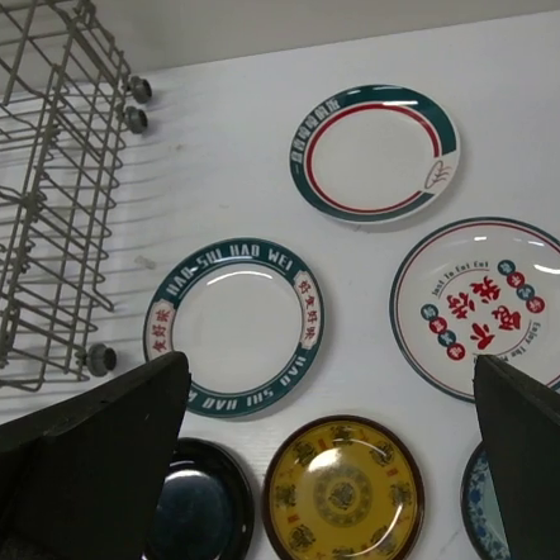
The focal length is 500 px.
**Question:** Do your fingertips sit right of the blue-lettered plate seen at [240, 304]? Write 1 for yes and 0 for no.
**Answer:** 1

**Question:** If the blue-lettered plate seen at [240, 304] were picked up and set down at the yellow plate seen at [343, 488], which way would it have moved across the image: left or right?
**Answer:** right

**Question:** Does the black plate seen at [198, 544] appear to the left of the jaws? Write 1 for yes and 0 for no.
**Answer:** 1

